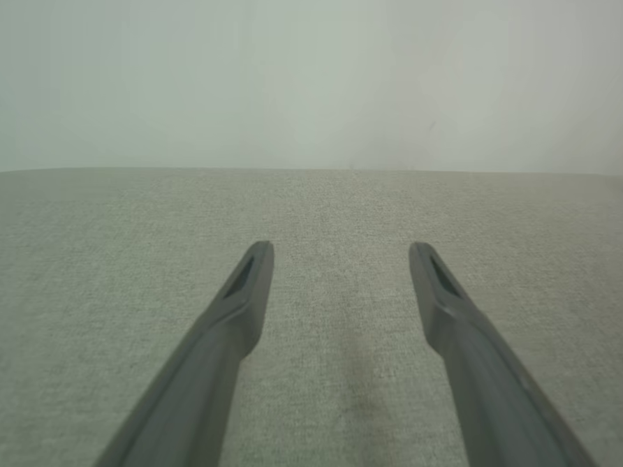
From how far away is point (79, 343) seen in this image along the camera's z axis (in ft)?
0.506

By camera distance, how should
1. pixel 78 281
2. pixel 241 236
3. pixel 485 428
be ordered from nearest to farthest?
pixel 485 428 → pixel 78 281 → pixel 241 236

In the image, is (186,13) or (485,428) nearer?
(485,428)

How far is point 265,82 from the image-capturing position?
0.465 m

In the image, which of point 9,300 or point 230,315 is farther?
point 9,300

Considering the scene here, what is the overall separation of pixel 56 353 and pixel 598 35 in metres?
0.726

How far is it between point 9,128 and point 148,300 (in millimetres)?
465

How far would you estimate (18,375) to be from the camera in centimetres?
14.1

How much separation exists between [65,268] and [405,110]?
46.7 centimetres

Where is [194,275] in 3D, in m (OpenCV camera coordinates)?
(-0.065, 0.023, 0.193)

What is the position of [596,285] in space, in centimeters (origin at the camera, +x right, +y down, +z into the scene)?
(17.9, 3.2, 19.7)

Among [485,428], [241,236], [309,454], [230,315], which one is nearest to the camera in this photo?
[485,428]

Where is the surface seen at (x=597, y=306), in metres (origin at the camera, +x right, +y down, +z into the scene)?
(0.165, 0.042, 0.180)

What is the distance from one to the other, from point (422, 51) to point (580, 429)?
479mm

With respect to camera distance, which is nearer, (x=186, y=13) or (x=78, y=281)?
(x=78, y=281)

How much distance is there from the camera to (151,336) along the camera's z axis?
15.8 centimetres

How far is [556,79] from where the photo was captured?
1.644 feet

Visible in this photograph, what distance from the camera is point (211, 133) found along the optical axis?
493mm

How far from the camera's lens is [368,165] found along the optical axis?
543 mm

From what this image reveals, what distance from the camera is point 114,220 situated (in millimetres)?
241

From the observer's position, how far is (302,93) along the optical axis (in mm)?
477

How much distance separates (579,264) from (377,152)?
1.190ft

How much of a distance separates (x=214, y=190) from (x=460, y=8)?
415 millimetres
